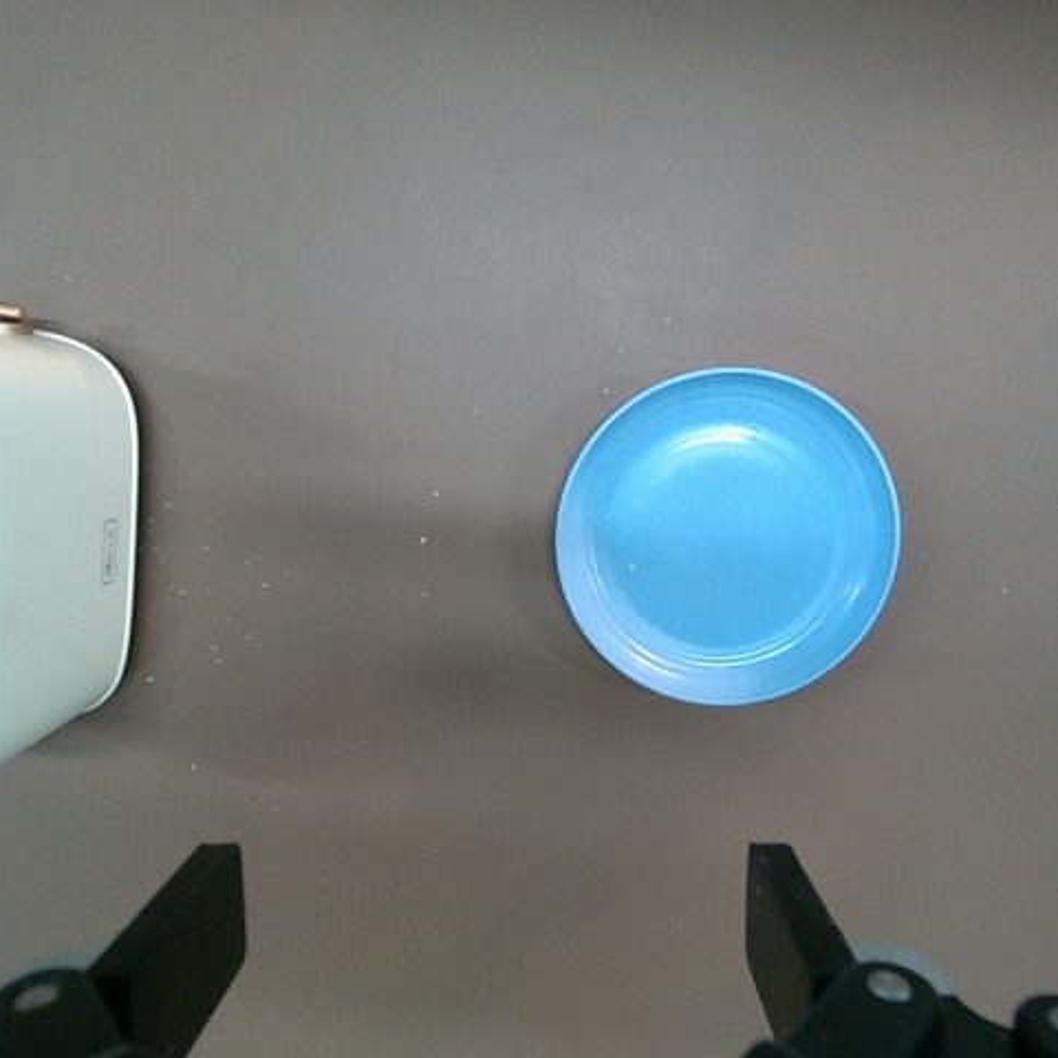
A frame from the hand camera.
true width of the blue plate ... 7.8 in
